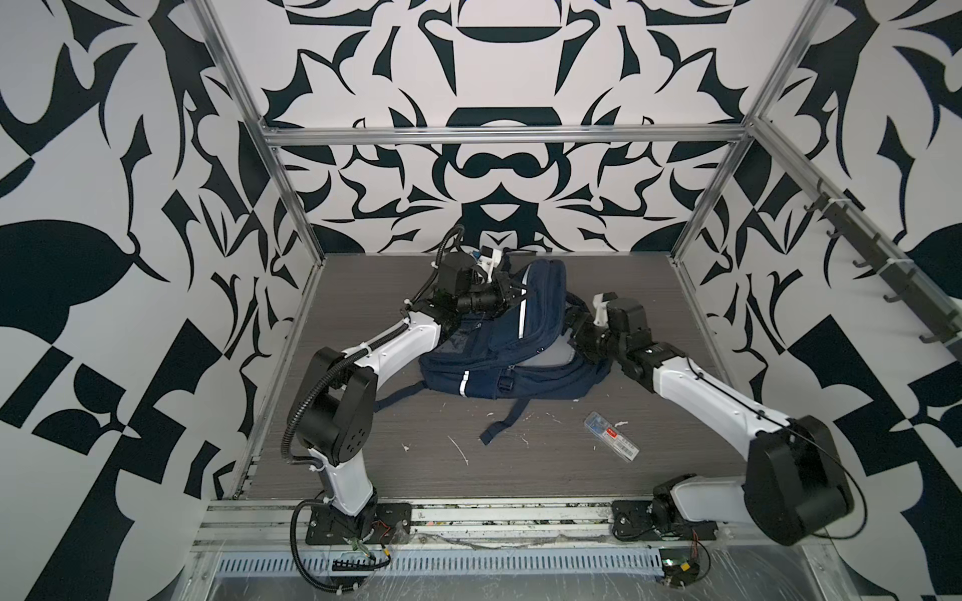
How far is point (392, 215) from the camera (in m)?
1.18
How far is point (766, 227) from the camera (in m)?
0.91
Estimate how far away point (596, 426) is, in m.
0.87
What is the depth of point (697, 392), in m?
0.54
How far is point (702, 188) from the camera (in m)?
1.11
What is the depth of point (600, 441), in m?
0.86
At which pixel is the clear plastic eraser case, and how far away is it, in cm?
(594, 421), 87.9 cm
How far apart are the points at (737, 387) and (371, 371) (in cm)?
97.2
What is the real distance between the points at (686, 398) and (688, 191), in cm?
77.9
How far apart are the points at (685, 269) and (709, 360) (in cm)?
38.0
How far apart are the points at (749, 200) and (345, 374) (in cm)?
103.7
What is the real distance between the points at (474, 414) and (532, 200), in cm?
64.5
